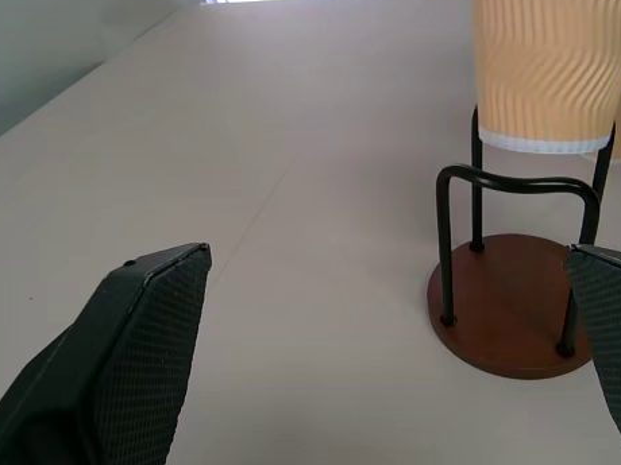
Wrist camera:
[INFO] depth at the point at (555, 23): 7.7 in
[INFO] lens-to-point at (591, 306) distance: 3.7 in
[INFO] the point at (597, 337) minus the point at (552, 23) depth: -4.1 in
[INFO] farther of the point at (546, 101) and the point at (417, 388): The point at (417, 388)
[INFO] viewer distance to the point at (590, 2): 7.4 in
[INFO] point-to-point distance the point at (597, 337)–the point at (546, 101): 5.9 in
